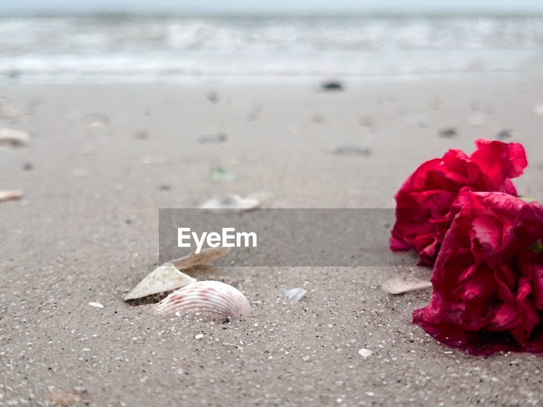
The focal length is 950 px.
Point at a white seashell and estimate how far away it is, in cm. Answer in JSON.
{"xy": [205, 301], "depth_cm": 32.9}
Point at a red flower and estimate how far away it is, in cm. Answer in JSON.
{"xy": [519, 280], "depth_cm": 27.4}
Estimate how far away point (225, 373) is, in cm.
29.7
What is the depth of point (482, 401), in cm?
27.7
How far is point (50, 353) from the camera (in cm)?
30.7
